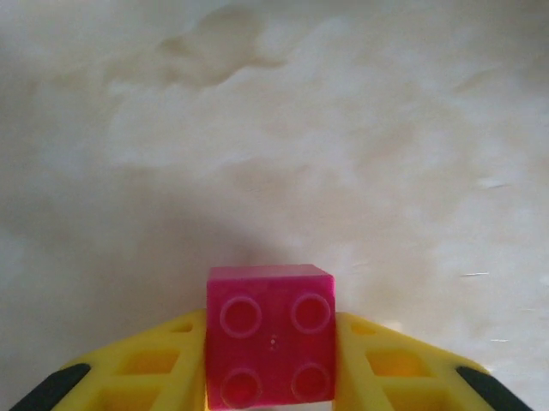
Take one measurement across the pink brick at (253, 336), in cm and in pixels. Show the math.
Actual span ≈ 3.0 cm
Opposite edges: (207, 338), (335, 335)
Apparent span = √((335 − 207)² + (338 − 335)²) = 128 px
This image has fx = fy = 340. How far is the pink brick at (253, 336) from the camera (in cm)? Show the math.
Distance from the camera = focal length × actual span ÷ apparent span = 340 × 3.0 ÷ 128 = 8.0 cm
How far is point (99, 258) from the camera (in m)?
0.107
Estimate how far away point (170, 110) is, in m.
0.117
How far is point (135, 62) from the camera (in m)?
0.115
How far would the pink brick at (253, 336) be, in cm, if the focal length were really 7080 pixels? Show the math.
Distance from the camera = focal length × actual span ÷ apparent span = 7080 × 3.0 ÷ 128 = 165.9 cm
